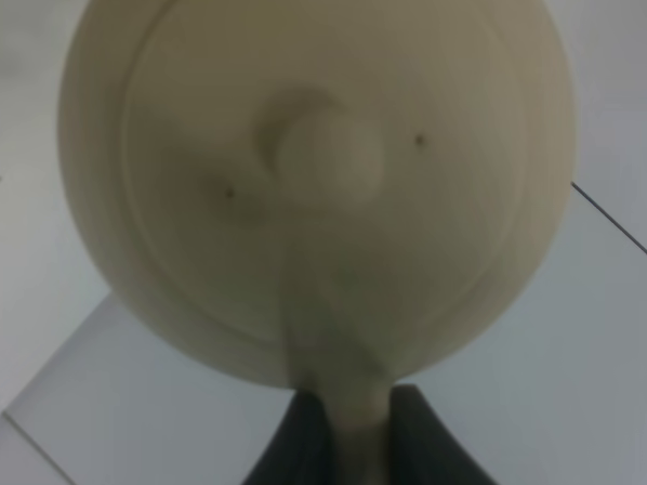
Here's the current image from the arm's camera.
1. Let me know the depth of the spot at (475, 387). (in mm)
Measured from the camera, the spot at (475, 387) is 483 mm away.
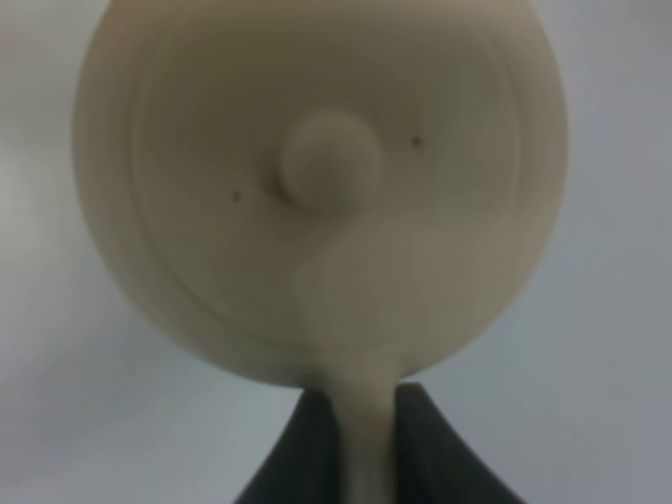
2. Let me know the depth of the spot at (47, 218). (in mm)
Measured from the camera, the spot at (47, 218) is 159 mm away.
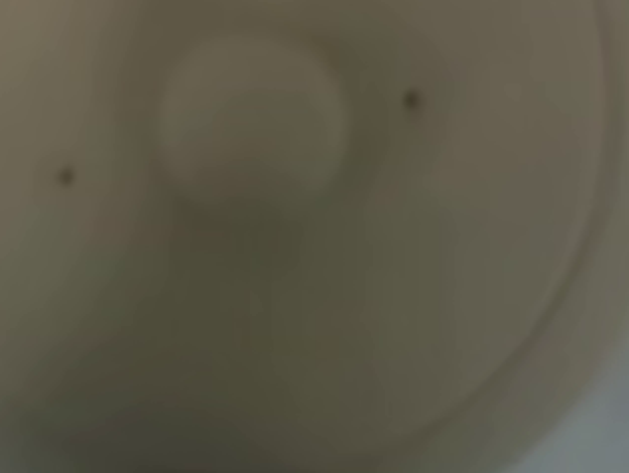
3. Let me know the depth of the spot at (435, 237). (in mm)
Measured from the camera, the spot at (435, 237) is 154 mm away.
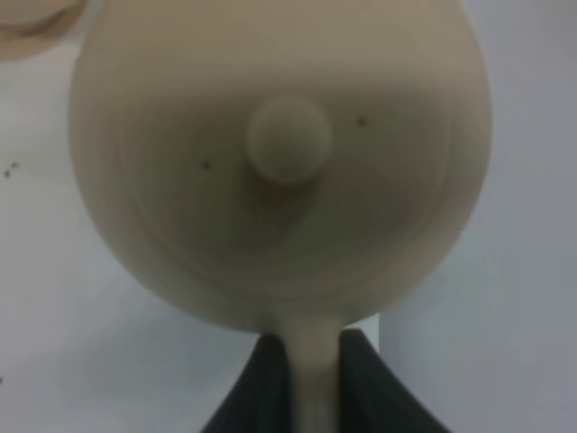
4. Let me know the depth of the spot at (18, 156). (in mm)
Measured from the camera, the spot at (18, 156) is 168 mm away.
